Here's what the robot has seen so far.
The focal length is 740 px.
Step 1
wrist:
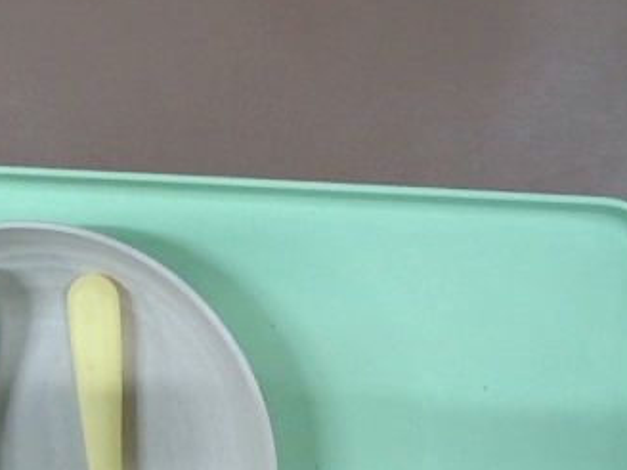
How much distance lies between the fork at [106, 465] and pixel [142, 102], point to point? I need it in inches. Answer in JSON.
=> {"value_in": 6}
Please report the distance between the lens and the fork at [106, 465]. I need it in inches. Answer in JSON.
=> {"value_in": 12}
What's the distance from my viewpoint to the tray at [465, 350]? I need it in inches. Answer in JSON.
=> {"value_in": 12}
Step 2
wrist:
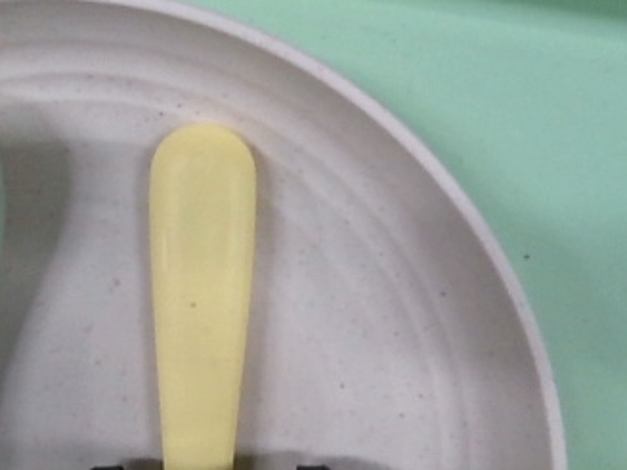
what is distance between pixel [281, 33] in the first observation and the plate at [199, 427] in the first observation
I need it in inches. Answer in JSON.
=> {"value_in": 6}
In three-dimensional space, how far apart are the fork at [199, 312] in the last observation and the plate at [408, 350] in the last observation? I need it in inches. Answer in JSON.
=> {"value_in": 2}
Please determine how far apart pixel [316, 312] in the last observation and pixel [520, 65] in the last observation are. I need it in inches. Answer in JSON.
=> {"value_in": 3}
